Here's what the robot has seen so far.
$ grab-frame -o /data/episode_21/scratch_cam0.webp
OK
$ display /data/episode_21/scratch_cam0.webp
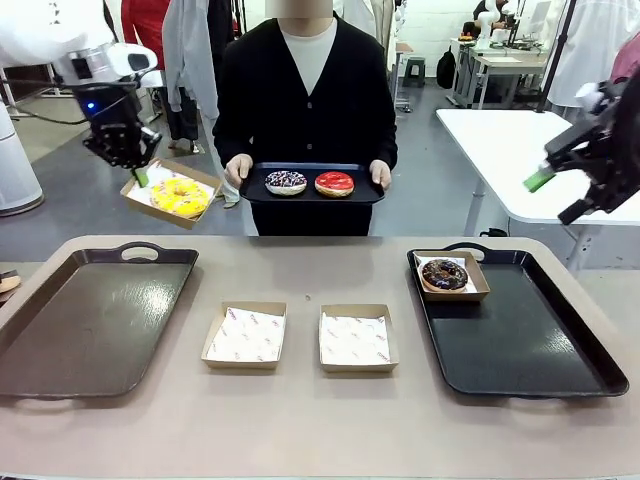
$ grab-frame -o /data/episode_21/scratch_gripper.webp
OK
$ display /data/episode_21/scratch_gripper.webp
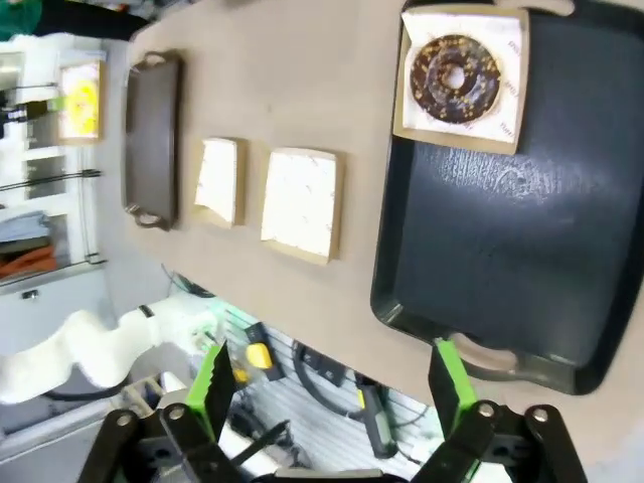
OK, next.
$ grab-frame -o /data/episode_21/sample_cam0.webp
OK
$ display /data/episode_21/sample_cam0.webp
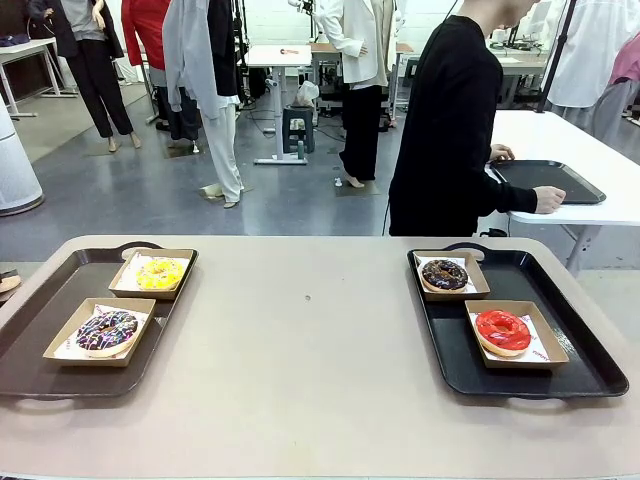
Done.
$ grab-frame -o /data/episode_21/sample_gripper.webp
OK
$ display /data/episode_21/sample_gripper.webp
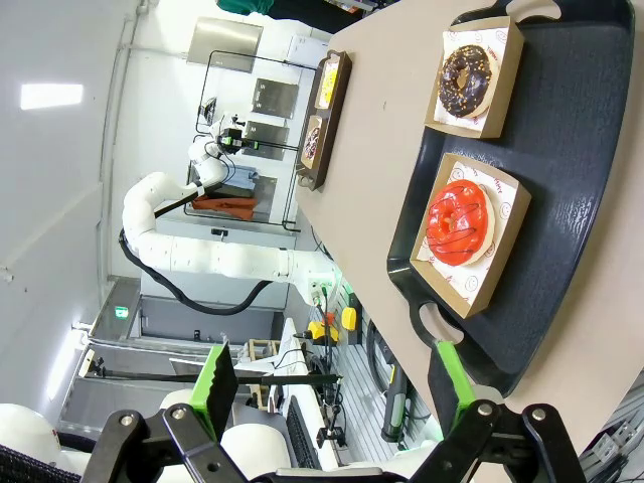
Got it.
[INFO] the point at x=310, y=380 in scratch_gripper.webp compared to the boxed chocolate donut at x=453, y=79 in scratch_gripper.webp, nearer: the boxed chocolate donut at x=453, y=79 in scratch_gripper.webp
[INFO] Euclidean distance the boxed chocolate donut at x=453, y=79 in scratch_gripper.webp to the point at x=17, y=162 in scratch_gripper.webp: 4279 mm
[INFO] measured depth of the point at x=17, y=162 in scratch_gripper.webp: 2789 mm
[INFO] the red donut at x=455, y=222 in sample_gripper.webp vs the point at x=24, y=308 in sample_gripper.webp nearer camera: the red donut at x=455, y=222 in sample_gripper.webp
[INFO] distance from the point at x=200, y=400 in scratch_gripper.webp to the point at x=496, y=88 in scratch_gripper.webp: 334 mm
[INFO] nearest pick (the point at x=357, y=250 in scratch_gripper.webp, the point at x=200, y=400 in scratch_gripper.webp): the point at x=200, y=400 in scratch_gripper.webp
